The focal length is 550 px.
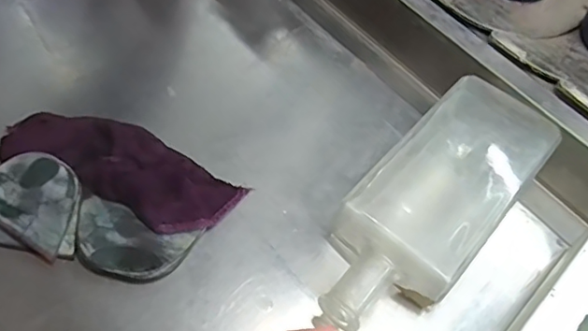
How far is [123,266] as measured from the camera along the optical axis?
367 millimetres

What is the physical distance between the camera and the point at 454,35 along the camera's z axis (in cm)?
47.5

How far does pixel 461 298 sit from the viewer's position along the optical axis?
38.6 centimetres

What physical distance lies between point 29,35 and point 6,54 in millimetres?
27

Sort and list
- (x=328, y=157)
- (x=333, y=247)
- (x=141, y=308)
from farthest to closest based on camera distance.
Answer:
(x=328, y=157) → (x=333, y=247) → (x=141, y=308)

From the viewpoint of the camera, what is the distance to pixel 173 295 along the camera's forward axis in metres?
0.368

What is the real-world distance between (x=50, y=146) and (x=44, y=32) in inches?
5.74

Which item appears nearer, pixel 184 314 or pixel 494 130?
pixel 184 314

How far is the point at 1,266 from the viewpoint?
0.371 metres

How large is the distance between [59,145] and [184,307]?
0.159m

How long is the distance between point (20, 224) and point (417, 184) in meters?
0.276

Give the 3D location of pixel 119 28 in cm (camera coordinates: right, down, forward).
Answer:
(-16.6, -13.0, 51.8)

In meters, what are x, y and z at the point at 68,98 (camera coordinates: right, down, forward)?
(-0.196, -0.058, 0.474)

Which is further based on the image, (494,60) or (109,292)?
(494,60)

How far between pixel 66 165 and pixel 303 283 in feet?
0.625

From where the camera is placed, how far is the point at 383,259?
0.360m

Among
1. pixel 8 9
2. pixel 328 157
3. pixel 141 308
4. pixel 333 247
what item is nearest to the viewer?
pixel 141 308

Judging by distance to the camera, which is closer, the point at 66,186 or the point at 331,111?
the point at 66,186

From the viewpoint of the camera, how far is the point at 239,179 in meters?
0.426

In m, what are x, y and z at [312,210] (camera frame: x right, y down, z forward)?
(0.014, 0.035, 0.419)

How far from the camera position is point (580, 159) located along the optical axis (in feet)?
1.408

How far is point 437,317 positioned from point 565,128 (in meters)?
0.181

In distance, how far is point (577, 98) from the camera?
45.6 cm
